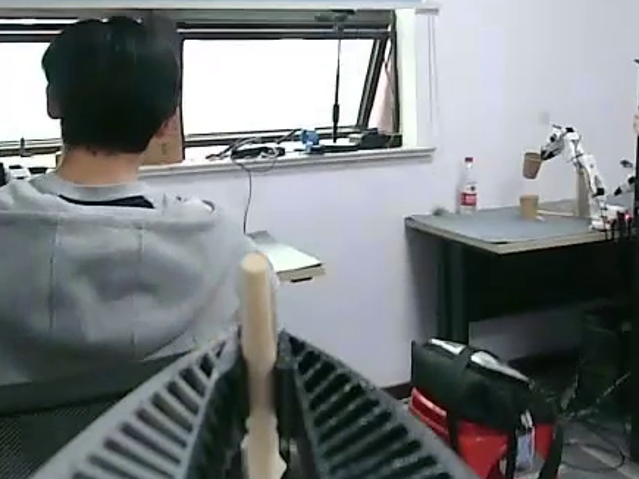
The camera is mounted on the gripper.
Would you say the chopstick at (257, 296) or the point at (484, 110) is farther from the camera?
the point at (484, 110)
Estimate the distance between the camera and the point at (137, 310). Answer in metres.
0.79 meters
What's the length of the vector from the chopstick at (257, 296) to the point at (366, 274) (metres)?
2.51 meters
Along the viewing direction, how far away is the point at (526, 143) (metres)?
2.87 meters
